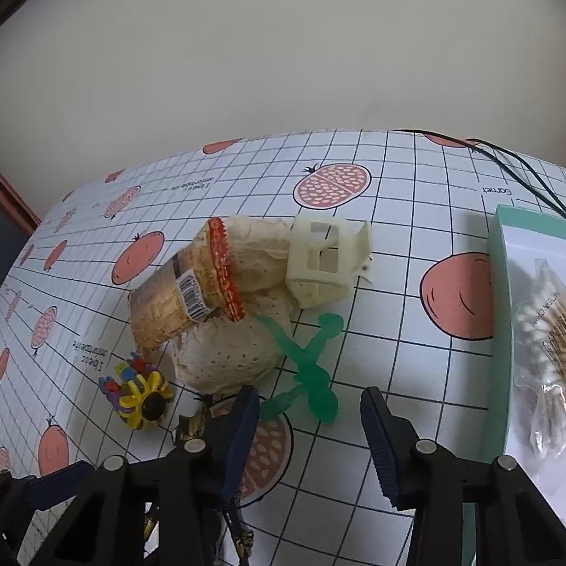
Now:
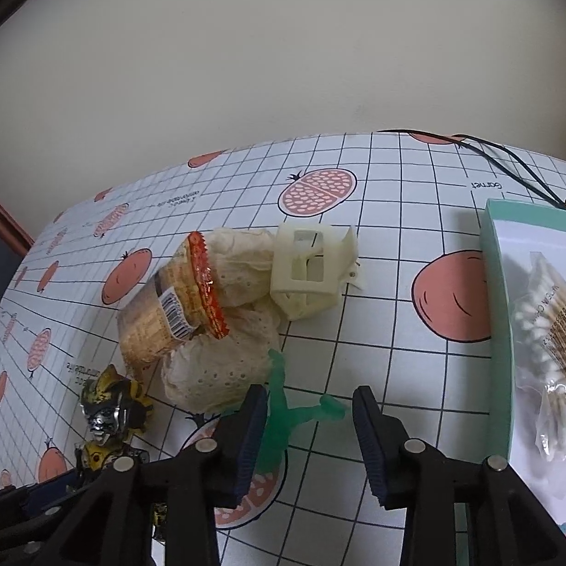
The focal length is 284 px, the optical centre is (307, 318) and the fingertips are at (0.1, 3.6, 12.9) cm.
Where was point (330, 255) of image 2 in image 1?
[345, 248]
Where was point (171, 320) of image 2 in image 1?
[189, 301]
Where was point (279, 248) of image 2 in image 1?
[295, 238]
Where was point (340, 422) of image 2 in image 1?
[346, 409]
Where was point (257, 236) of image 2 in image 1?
[273, 225]
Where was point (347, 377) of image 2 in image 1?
[354, 366]
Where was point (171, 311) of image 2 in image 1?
[189, 292]
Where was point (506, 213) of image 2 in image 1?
[515, 220]
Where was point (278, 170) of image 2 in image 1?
[293, 161]
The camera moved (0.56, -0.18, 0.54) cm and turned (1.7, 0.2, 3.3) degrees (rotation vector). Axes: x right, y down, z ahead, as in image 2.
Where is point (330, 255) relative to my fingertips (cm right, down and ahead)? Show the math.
Match in image 1: (345, 248)
Lens distortion: small
Without the rotation = (345, 248) rotated by (-1.7, -0.2, -3.3) degrees = (340, 255)
Shift in x = 340 − 330 = 10 px
Pixels from centre = 340 − 307 = 33 px
Depth = (focal length × move right − pixels from centre × move ahead) ÷ shift = (284 × 0.56 − 33 × 0.54) ÷ 10 = (159.04 − 17.82) ÷ 10 = 141.22 ÷ 10 = 14.1 cm
Right of the camera = (x − centre x) × depth ÷ focal length = (330 − 307) × 14.1 ÷ 284 = 1.1 cm
Down from the camera = (y − centre y) × depth ÷ focal length = (255 − 318) × 14.1 ÷ 284 = -3.1 cm
From the fingertips = (right, down, depth) − fingertips = (1.1, -3.1, 14.1) − (0.1, 3.6, 12.9) = (1.0, -6.7, 1.2) cm
If I closed now, would that point be between the fingertips? no
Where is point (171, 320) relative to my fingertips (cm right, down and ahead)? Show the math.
Match in image 1: (189, 301)
Lens distortion: too large to triangulate
Estimated depth ≈ 11.5 cm
Right of the camera ≈ -6.0 cm
Down from the camera ≈ 0.1 cm
From the fingertips = (right, down, depth) − fingertips = (-6.0, 0.1, 11.5) − (0.1, 3.6, 12.9) = (-6.1, -3.5, -1.4) cm
If I closed now, would that point be between the fingertips? no
